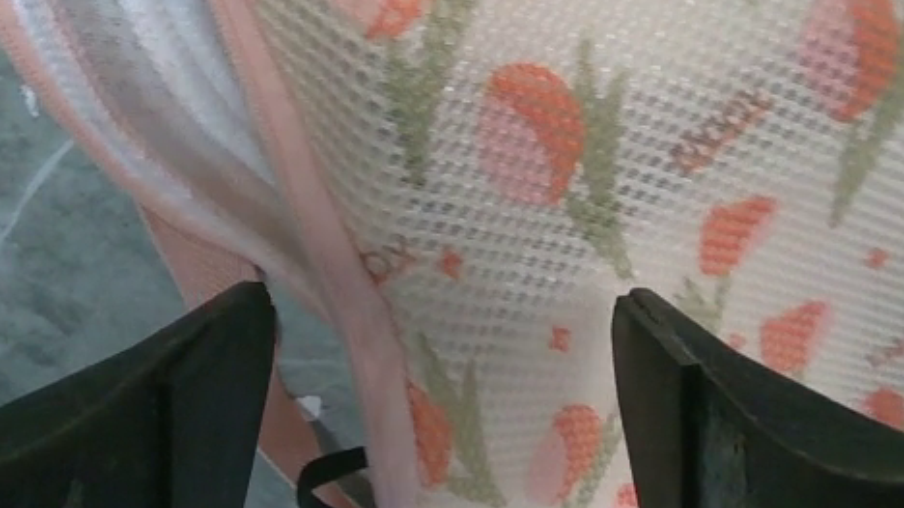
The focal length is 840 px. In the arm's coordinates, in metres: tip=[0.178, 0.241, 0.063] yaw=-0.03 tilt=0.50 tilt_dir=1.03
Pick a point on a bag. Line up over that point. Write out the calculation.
Bag: pixel (491, 20)
Spot straight below the gripper: (442, 305)
Gap right in the picture: about 0.009 m
Gap up in the picture: about 0.050 m
Picture right, in the arm's axes = (cos(yaw), sin(yaw)) = (cos(-0.03), sin(-0.03)) = (1.000, -0.030)
Picture up, in the arm's axes = (-sin(yaw), cos(yaw)) = (0.030, 1.000)
Move = gap right * picture right + gap up * picture up = 0.009 * (1.000, -0.030) + 0.050 * (0.030, 1.000) = (0.010, 0.050) m
Target = tip + move = (0.178, 0.241) + (0.010, 0.050) = (0.188, 0.291) m
Distance to move = sqrt(0.010^2 + 0.050^2) = 0.051 m
Lined up before moving (within 0.02 m)? 0.051 >= 0.02, so no
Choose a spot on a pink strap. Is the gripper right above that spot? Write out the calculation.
Pink strap: pixel (205, 271)
Spot straight below the gripper: (442, 305)
Gap right in the picture: about -0.044 m
Gap up in the picture: about -0.014 m (as if seen from straight overhead; perspective puts the point's pixel above the landing spot)
Picture right, in the arm's axes = (cos(yaw), sin(yaw)) = (cos(-0.03), sin(-0.03)) = (1.000, -0.030)
Picture up, in the arm's axes = (-sin(yaw), cos(yaw)) = (0.030, 1.000)
Move = gap right * picture right + gap up * picture up = -0.044 * (1.000, -0.030) + (-0.014) * (0.030, 1.000) = (-0.044, -0.013) m
Target = tip + move = (0.178, 0.241) + (-0.044, -0.013) = (0.134, 0.228) m
Distance to move = sqrt((-0.044)^2 + (-0.013)^2) = 0.046 m
Lined up (within 0.02 m)? 0.046 >= 0.02, so no
